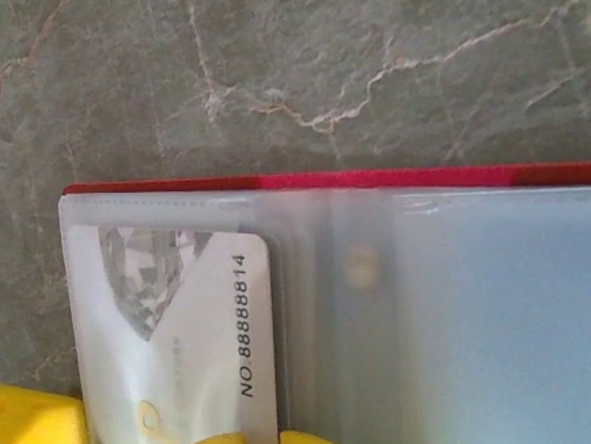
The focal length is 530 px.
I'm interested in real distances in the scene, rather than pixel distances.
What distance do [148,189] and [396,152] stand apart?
0.193 ft

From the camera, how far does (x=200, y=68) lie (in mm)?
106

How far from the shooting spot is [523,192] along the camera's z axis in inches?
2.60

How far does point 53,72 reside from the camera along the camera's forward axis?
0.134 metres

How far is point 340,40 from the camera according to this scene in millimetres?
88

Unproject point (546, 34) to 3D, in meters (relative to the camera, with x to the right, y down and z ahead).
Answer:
(0.032, -0.024, 0.072)

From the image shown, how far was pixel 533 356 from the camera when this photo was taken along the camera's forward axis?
0.220 ft

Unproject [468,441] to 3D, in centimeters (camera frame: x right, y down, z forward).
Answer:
(2.4, 3.0, 7.3)

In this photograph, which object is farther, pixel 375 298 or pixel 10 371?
pixel 10 371

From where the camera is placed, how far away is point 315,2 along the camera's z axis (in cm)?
9.0

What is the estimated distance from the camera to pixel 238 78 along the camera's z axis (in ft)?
0.331

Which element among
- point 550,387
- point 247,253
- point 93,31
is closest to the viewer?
point 550,387

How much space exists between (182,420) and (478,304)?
0.062 meters

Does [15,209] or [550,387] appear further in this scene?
[15,209]

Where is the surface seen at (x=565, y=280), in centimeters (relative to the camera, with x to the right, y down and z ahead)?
(3.2, 0.7, 6.4)

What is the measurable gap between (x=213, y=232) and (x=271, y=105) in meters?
0.026

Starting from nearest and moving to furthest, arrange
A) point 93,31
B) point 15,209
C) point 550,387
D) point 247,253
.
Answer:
point 550,387 → point 247,253 → point 93,31 → point 15,209

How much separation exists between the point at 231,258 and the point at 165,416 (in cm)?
3.9

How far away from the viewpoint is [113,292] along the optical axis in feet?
0.352

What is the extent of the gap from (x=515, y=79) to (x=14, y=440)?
0.437ft

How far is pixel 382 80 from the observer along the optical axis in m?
0.085
